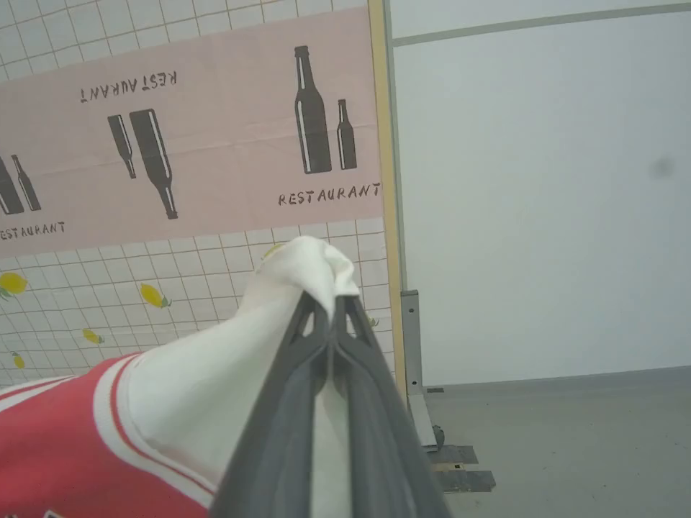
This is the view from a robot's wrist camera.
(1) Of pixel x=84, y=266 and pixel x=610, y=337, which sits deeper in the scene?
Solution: Pixel x=610, y=337.
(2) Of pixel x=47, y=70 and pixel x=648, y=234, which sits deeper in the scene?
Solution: Pixel x=648, y=234.
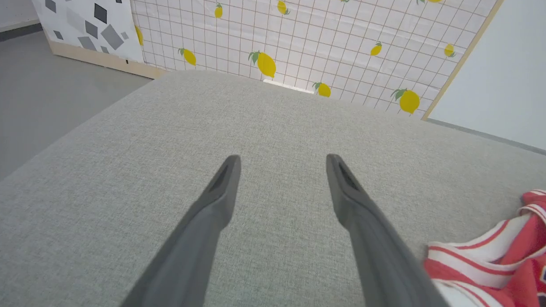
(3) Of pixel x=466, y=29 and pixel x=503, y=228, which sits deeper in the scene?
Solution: Pixel x=466, y=29.
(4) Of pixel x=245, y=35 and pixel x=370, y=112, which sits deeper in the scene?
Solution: Pixel x=245, y=35.
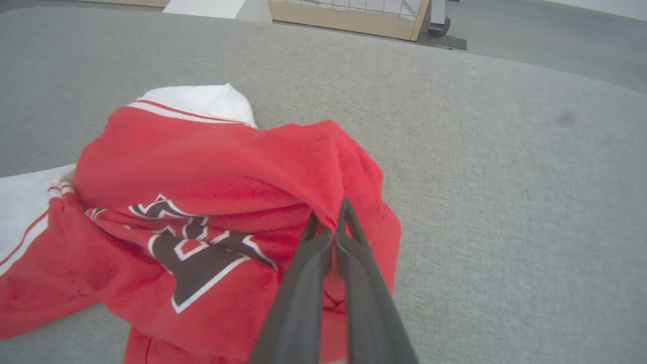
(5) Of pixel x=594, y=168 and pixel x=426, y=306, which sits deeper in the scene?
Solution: Pixel x=594, y=168.
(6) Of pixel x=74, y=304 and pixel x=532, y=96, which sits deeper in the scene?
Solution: Pixel x=532, y=96.
